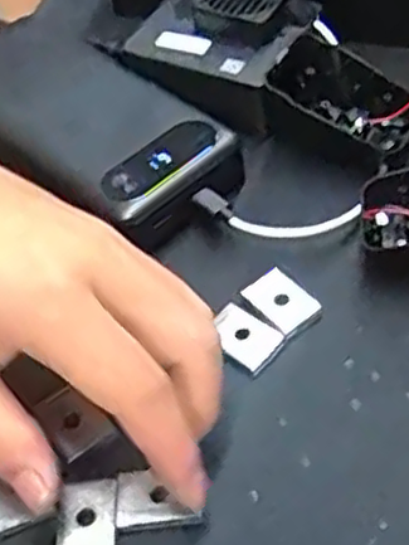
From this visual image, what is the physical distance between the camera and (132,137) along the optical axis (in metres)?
0.37

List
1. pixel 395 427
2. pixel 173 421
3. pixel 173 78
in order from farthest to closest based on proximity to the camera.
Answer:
pixel 173 78 > pixel 395 427 > pixel 173 421

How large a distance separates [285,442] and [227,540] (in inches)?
1.59

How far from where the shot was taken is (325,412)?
11.58 inches

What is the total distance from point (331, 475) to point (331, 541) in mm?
24

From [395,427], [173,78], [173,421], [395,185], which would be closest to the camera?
[173,421]

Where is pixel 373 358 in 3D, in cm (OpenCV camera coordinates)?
(6.5, 3.3, 30.5)

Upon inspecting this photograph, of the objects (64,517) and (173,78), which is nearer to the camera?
(64,517)

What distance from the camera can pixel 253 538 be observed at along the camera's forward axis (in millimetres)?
270

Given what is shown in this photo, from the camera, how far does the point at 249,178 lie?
1.240 ft

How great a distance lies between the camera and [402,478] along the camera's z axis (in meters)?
0.28

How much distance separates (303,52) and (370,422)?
181mm

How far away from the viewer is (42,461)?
0.848ft

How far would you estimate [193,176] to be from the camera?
35.3cm

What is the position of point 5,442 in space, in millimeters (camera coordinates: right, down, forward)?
(-61, 53, 259)

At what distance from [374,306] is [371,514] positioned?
0.09m

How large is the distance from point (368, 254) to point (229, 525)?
0.401ft

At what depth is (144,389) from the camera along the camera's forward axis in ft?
0.82

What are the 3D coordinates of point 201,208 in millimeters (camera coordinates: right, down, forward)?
(0, -27, 350)

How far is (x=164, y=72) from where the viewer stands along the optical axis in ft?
1.31

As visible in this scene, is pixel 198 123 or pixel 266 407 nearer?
pixel 266 407

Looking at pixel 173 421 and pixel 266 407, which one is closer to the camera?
pixel 173 421
